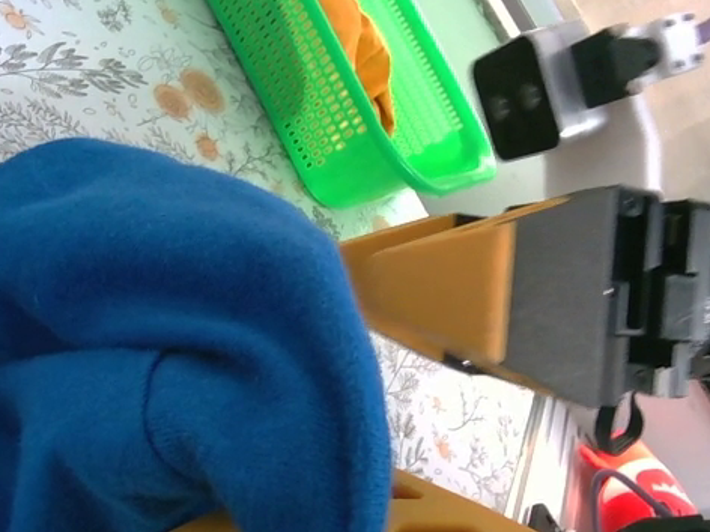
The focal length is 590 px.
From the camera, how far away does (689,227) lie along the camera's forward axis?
170 mm

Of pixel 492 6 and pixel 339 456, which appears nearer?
pixel 339 456

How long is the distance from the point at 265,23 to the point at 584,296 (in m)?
0.380

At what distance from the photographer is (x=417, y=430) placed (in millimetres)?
465

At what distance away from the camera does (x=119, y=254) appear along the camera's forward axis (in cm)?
8.0

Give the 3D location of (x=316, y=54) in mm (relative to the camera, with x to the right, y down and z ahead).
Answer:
(-28, -154, 433)

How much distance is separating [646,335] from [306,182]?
34.8 cm

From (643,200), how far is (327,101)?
309 mm

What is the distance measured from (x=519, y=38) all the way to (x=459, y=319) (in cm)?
11.5

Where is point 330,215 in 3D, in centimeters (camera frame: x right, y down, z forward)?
(-2.1, -4.3, 50.5)

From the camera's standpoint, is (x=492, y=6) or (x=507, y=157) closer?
(x=507, y=157)

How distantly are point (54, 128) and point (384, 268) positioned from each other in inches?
9.57

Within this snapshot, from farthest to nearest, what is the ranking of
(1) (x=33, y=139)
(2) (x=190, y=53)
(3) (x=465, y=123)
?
(3) (x=465, y=123), (2) (x=190, y=53), (1) (x=33, y=139)

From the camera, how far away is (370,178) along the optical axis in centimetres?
45.3

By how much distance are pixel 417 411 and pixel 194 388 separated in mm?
424

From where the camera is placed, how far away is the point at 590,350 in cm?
15.6

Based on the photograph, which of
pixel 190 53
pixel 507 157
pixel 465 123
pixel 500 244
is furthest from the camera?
pixel 465 123

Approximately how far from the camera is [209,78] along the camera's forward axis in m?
0.453

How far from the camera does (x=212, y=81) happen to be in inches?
17.95

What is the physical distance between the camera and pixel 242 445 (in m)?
0.065

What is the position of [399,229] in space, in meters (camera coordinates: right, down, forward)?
(0.017, -0.014, 0.229)

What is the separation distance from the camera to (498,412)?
599 millimetres

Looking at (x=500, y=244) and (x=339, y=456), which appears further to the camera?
(x=500, y=244)
